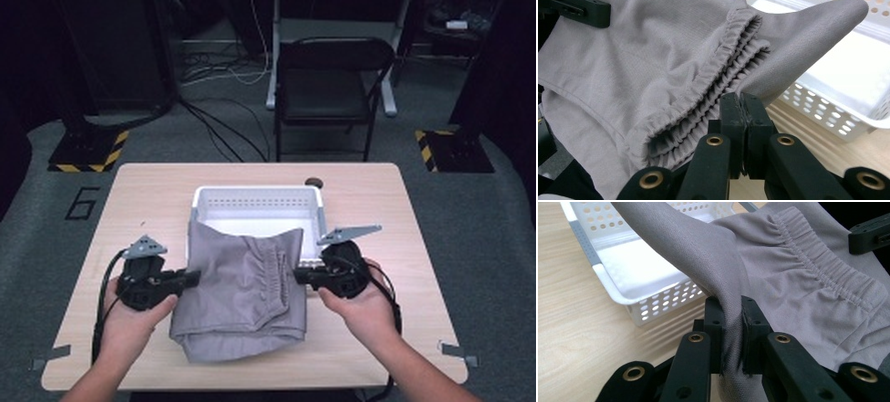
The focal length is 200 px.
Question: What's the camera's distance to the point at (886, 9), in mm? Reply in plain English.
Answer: Estimated at 270 mm.

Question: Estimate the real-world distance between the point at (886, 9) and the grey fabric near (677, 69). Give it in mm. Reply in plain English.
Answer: I get 309 mm.

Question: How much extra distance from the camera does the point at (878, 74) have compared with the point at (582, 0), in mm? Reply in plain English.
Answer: About 83 mm.

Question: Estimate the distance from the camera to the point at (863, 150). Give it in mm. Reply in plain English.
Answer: It's about 224 mm away.

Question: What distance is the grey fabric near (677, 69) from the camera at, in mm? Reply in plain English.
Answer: Looks like 182 mm.

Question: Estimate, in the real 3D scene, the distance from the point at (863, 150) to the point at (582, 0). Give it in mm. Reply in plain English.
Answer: My estimate is 328 mm.

